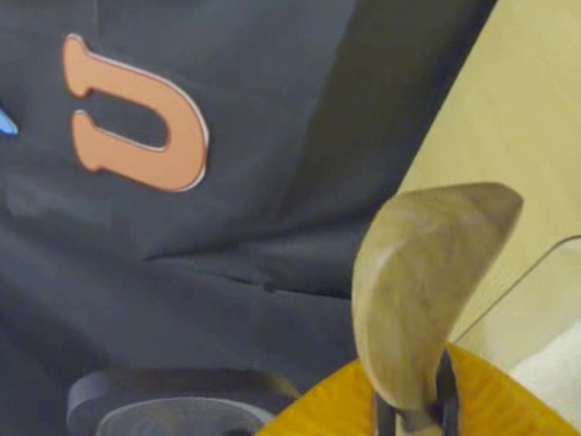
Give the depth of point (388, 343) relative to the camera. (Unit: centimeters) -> 10.1
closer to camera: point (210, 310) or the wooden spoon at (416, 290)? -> wooden spoon at (416, 290)
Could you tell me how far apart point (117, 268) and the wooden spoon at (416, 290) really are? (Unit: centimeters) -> 104.1
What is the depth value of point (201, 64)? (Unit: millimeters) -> 623
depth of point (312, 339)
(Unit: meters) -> 1.053
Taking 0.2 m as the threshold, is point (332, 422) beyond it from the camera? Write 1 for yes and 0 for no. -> 0
